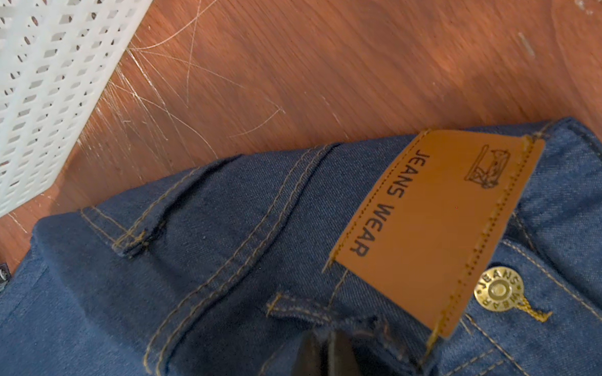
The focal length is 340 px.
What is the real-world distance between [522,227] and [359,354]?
95 millimetres

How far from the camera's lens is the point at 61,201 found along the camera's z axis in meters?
0.315

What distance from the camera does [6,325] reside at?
0.415m

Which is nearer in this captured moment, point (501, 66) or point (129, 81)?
point (501, 66)

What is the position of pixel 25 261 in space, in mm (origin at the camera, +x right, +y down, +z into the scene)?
(-261, 64, 356)

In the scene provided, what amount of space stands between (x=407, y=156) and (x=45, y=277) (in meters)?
0.370

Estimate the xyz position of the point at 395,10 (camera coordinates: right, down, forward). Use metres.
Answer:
(0.044, -0.077, 0.151)

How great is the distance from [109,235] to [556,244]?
244mm

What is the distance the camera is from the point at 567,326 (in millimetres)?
144

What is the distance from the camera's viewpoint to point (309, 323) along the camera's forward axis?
15.5 cm

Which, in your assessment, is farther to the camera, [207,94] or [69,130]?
[69,130]

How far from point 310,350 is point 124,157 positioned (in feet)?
0.741

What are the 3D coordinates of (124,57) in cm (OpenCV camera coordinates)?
(-11.9, -8.4, 23.6)

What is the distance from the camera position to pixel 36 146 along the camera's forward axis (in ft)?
0.759

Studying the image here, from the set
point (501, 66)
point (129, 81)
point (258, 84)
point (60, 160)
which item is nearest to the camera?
point (501, 66)

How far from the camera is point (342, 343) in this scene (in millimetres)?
90

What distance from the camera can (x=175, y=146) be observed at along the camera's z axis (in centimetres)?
23.6

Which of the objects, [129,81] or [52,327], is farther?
[52,327]

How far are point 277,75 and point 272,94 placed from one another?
0.010 m

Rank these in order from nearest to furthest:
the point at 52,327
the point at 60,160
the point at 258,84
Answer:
1. the point at 258,84
2. the point at 60,160
3. the point at 52,327

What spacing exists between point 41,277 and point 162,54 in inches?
10.47

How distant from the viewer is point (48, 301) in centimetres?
36.7

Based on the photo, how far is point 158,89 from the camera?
0.753 ft
